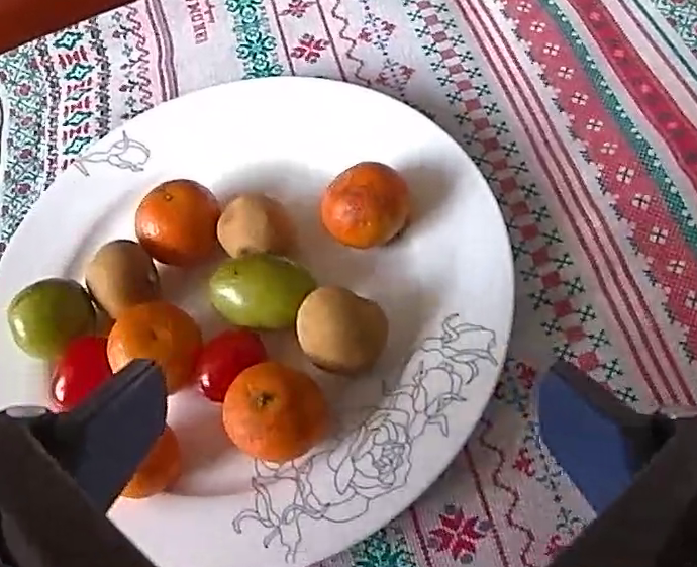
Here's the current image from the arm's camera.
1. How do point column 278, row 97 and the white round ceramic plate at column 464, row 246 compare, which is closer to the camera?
The white round ceramic plate at column 464, row 246
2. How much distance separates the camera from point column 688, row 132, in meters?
0.268 m
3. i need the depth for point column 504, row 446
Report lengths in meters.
0.232 m
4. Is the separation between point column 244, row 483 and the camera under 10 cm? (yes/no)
No
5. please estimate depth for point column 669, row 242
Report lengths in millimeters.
252 mm
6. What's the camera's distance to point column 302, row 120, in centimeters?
30.7 cm
